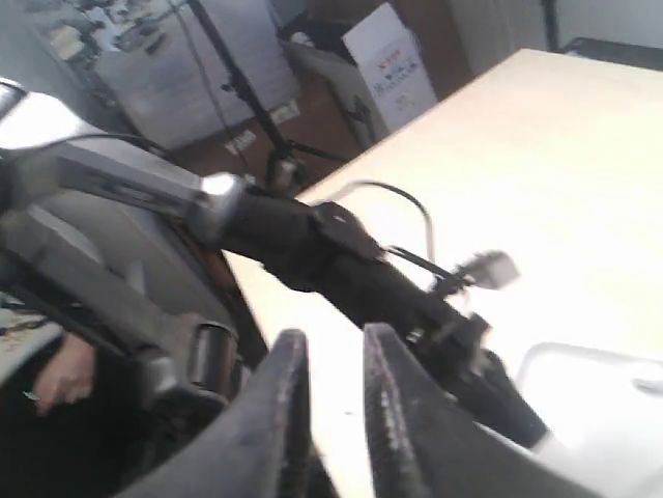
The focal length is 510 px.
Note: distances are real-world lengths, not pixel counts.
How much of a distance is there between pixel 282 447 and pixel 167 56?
7.319ft

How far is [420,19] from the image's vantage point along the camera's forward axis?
191.7 centimetres

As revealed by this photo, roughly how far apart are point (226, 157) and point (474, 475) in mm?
2329

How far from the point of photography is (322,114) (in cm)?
243.0

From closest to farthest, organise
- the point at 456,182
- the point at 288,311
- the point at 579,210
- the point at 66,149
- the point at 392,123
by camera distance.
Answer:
the point at 66,149 < the point at 579,210 < the point at 288,311 < the point at 456,182 < the point at 392,123

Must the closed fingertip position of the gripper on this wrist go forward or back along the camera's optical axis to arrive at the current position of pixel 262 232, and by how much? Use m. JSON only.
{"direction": "forward", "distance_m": 0.280}

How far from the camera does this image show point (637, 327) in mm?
511

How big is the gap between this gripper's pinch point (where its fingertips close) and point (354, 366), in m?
0.521

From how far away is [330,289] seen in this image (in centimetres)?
40.8

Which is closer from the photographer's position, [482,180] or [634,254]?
[634,254]

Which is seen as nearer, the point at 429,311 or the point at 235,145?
the point at 429,311

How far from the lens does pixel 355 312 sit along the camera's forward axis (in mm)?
400

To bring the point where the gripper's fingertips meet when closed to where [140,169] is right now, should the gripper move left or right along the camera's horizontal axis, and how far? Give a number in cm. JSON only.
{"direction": "left", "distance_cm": 14.8}

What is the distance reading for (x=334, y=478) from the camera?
52.8cm

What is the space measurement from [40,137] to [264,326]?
0.441m

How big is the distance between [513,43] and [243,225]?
1.653 metres

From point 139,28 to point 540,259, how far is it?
1906 millimetres

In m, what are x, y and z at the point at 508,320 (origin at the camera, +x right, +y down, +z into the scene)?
(0.202, 0.104, 0.582)

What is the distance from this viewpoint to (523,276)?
2.035ft

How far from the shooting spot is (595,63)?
0.912 metres

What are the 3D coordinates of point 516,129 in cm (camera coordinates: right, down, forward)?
(31.4, -16.7, 86.4)

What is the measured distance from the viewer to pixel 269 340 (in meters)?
0.724

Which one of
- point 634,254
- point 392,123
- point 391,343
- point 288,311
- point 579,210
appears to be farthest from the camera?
point 392,123

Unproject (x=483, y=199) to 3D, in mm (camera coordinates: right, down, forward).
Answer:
(228, -43, 761)

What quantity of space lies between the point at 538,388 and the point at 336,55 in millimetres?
1667

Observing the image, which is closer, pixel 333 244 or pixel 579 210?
pixel 333 244

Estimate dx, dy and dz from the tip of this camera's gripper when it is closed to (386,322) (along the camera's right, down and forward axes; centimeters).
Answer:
(4.2, 3.7, 26.7)
